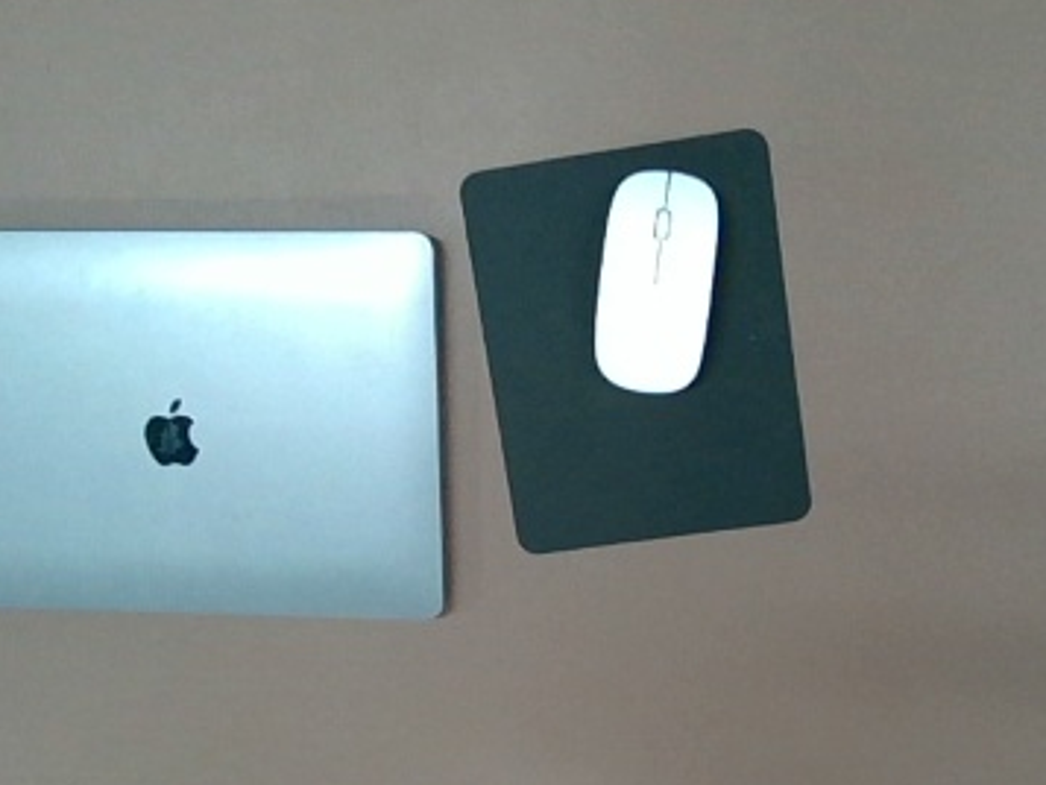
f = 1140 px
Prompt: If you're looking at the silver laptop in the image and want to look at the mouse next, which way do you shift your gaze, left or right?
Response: right

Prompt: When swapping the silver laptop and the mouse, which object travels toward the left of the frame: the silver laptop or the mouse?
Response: the mouse

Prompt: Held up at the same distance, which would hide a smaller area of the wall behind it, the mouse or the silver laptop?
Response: the mouse

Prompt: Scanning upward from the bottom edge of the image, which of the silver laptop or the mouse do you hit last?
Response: the mouse

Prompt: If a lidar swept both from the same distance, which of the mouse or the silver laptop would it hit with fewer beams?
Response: the mouse

